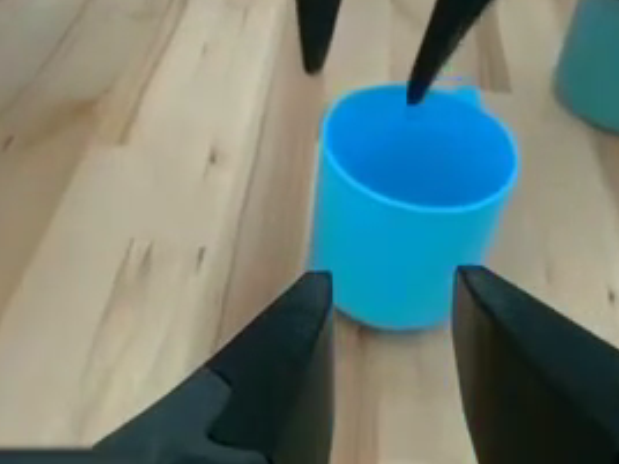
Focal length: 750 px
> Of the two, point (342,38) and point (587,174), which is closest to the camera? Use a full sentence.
In the comparison between point (342,38) and point (587,174), the closer to the camera is point (587,174).
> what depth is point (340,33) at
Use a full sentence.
Point (340,33) has a depth from the camera of 551 mm.
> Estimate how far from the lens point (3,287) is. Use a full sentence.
Point (3,287) has a depth from the camera of 358 mm.
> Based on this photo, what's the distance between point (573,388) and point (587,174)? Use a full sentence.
The segment joining point (573,388) and point (587,174) has a length of 425 mm.
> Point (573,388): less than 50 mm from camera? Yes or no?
No.
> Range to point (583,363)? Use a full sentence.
Relative to the camera, point (583,363) sits at a depth of 75 mm.
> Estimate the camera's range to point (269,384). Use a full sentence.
The distance from the camera to point (269,384) is 71 mm.
